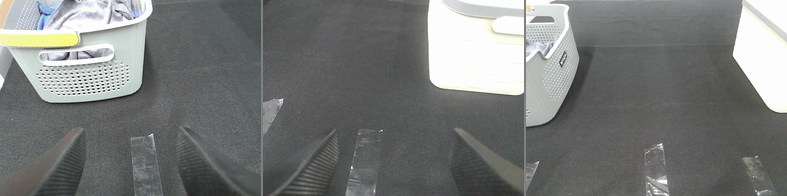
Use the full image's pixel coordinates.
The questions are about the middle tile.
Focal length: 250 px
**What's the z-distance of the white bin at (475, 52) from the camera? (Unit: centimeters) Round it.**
Its depth is about 29 cm.

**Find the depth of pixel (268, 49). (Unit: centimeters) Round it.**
I'd say 42 cm.

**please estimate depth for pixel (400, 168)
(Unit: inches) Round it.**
Maybe 11 in.

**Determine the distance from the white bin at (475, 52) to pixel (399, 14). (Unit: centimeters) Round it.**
It's about 26 cm.

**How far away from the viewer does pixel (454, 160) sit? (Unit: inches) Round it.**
5 in.

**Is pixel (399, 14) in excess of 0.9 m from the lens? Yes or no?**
No.

